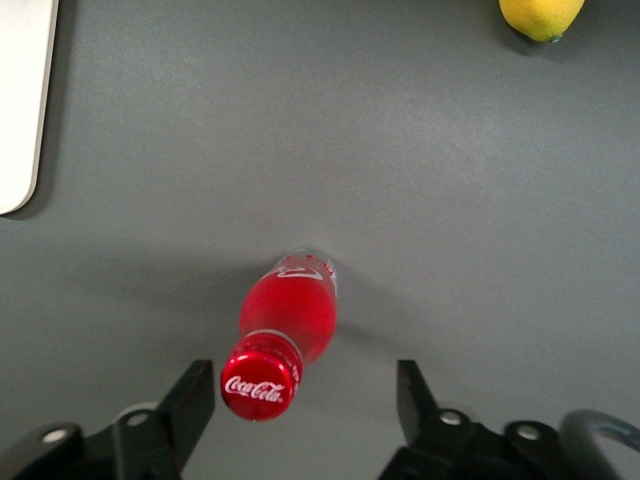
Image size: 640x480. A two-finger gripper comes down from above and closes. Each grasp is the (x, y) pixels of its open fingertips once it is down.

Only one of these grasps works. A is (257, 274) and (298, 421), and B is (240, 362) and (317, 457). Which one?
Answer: A

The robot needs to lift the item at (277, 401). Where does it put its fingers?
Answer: [[222, 310], [340, 358]]

